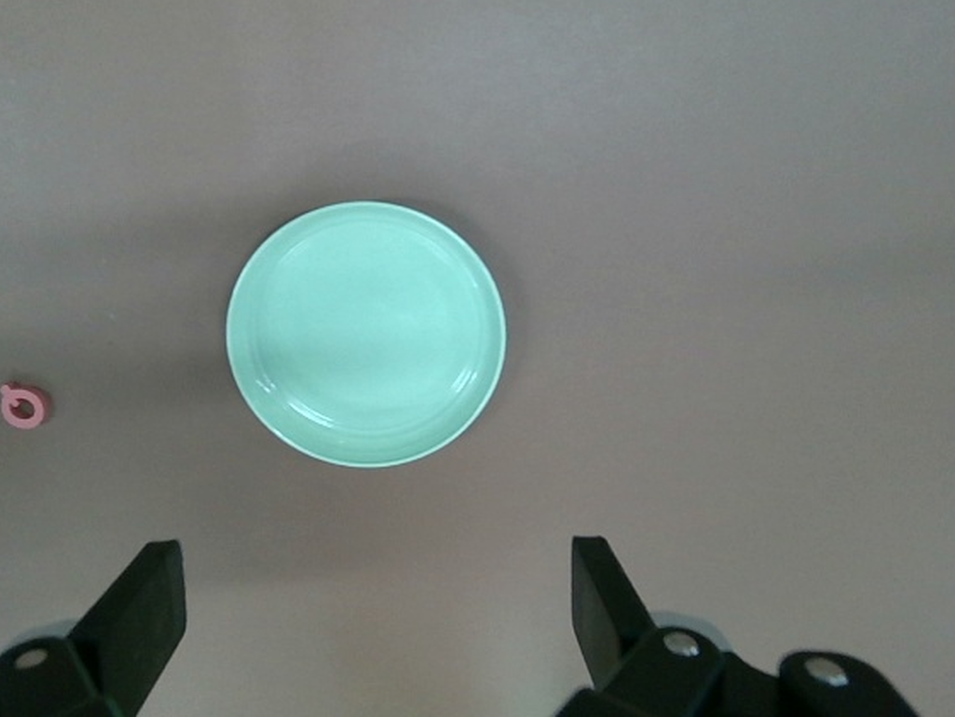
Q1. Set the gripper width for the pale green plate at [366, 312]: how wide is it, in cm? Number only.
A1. 19.8

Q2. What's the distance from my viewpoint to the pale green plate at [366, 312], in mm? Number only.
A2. 488

